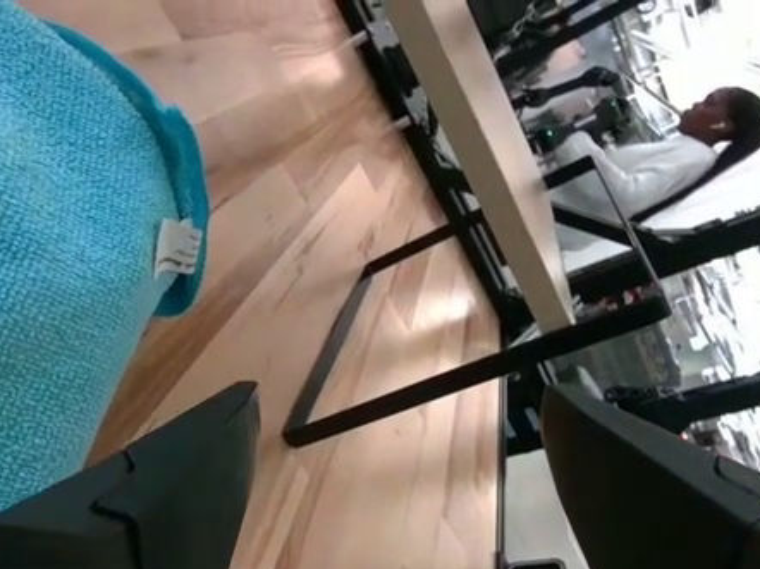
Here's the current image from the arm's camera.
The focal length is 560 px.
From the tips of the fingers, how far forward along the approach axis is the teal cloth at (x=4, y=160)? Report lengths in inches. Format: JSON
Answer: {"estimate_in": 2.3}
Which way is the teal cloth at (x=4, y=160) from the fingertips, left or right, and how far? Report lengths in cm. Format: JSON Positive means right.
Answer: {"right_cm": -10.7}
